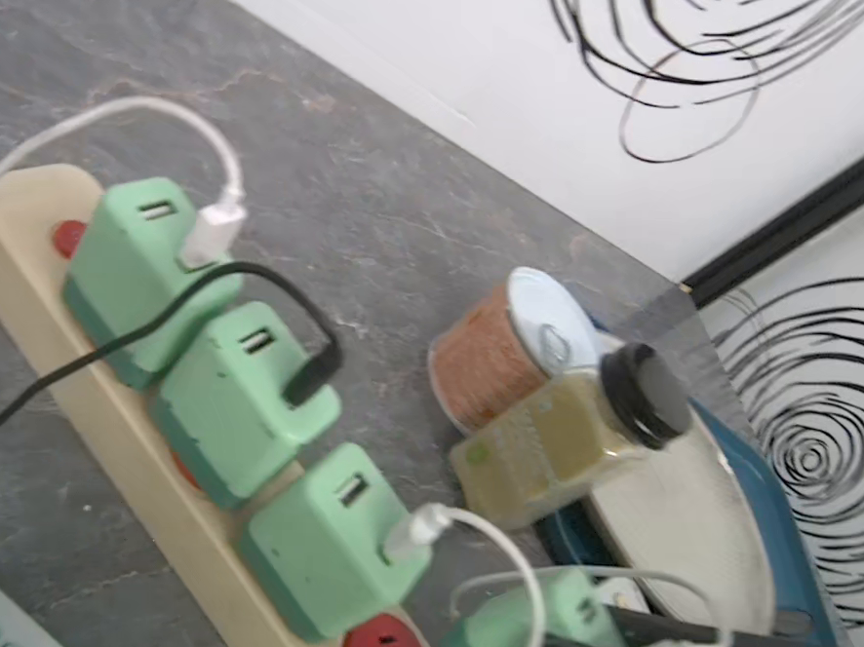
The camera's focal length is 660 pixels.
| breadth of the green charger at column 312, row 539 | 4.8 cm. |
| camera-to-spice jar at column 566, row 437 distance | 27.9 cm. |
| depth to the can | 31.7 cm. |
